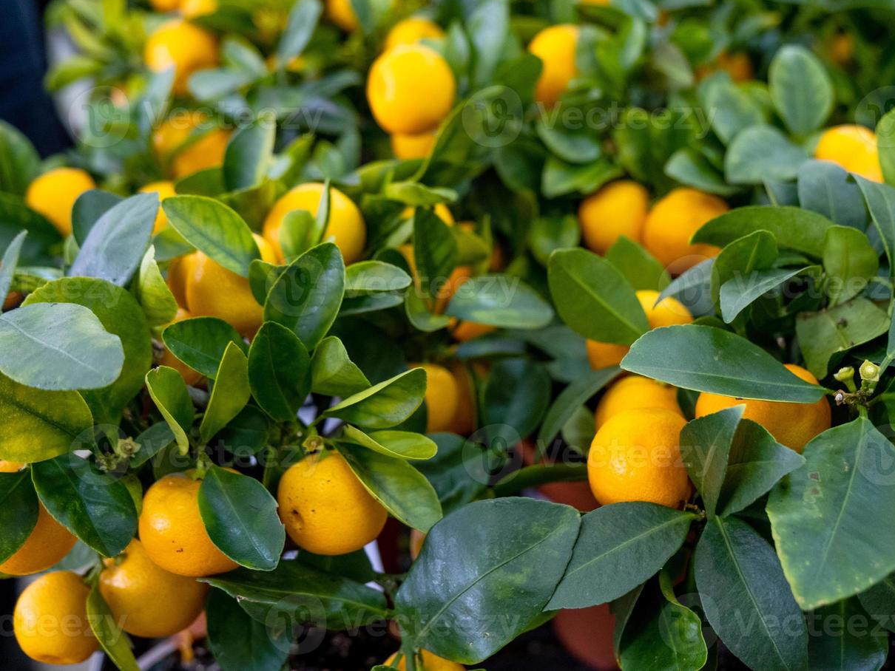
How long is the green leaf located at x=715, y=365 from one end to the other in inches?
2.2 inches

What depth does the camera see the green leaf located at x=715, y=365 at in inches?
14.3 inches

Give me the depth of the orange citrus fruit located at x=777, y=413. Answer in inches.
14.7 inches

